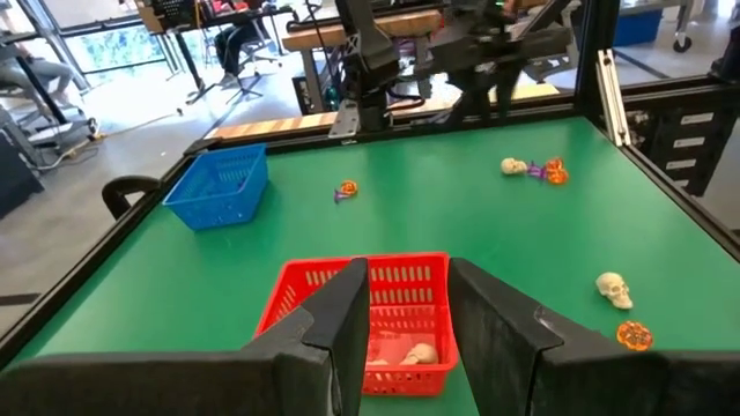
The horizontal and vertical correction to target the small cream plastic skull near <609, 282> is 7.7in right and 4.5in down.
